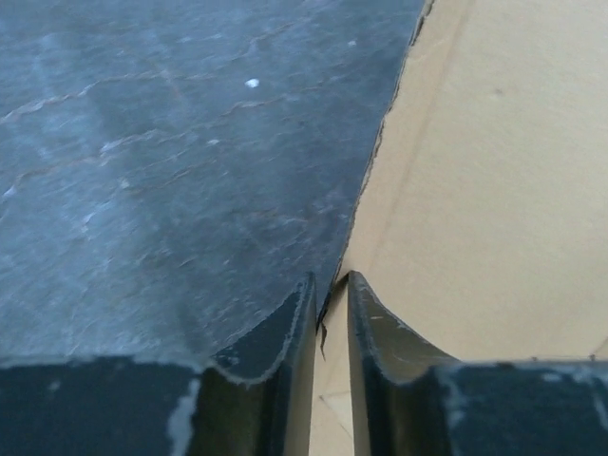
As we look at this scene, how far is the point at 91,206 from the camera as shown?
0.770 feet

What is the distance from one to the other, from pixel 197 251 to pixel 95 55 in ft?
0.441

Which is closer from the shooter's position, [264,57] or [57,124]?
[57,124]

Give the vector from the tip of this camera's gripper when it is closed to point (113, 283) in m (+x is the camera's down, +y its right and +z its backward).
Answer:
(0.011, -0.112, -0.079)

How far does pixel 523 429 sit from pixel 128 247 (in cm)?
23.5

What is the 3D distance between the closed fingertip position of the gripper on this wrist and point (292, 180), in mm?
142

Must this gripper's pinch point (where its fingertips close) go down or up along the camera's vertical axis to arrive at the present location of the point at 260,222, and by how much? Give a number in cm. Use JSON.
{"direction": "up", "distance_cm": 2.2}

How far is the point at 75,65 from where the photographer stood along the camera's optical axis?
0.829 feet

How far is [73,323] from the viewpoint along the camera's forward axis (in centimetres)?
21.8

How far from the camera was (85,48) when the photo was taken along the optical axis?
25.7 cm

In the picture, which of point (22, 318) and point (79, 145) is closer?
point (22, 318)

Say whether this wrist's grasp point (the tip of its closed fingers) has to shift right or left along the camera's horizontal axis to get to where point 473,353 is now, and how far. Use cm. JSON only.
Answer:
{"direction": "right", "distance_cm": 10.0}

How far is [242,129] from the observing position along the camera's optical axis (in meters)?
0.277

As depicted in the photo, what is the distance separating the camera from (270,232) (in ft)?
0.869

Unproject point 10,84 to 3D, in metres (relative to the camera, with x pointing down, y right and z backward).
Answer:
(-0.079, -0.161, -0.238)

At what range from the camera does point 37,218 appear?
225 millimetres

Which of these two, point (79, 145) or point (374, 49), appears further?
point (374, 49)

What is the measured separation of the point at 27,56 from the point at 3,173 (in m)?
0.072

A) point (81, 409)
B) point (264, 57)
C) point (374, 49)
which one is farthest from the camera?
point (374, 49)

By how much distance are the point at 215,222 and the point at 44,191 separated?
0.090 m

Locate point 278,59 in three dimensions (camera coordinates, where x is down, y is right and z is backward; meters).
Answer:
(-0.123, -0.018, -0.302)

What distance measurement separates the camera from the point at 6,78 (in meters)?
0.238

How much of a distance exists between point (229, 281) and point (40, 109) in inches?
5.60

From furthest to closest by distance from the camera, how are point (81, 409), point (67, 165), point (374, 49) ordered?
point (374, 49)
point (67, 165)
point (81, 409)

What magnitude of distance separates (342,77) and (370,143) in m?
0.058

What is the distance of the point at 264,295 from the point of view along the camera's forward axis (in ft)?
0.830

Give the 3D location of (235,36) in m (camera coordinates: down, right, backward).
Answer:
(-0.135, -0.048, -0.294)
